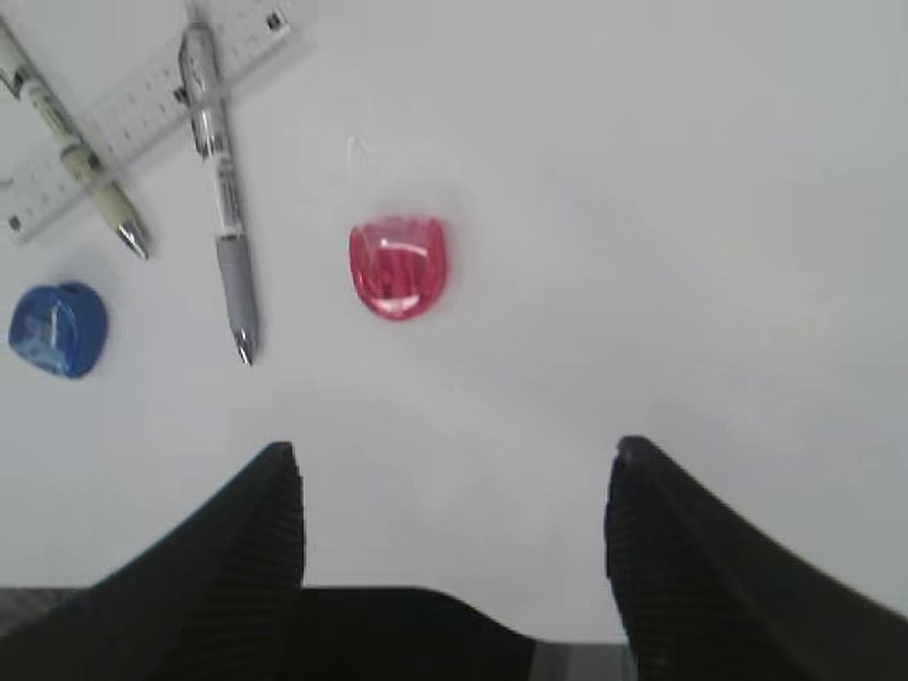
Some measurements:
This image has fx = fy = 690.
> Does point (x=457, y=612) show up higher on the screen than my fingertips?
No.
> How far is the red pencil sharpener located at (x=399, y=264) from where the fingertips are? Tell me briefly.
Close to 16.1 centimeters.
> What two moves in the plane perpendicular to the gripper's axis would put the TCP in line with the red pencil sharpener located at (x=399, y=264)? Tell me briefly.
Go 1.7 centimeters left and 2.2 centimeters down.
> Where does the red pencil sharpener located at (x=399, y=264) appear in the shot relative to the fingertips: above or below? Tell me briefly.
The red pencil sharpener located at (x=399, y=264) appears above the fingertips in the shot.
